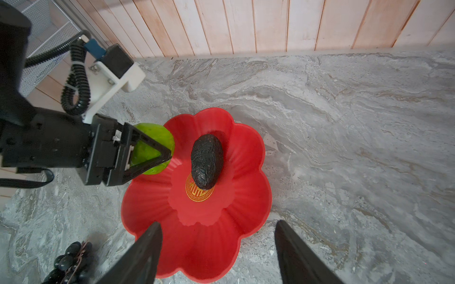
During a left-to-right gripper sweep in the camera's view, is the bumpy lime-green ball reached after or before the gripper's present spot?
before
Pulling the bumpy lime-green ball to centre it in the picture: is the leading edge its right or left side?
right
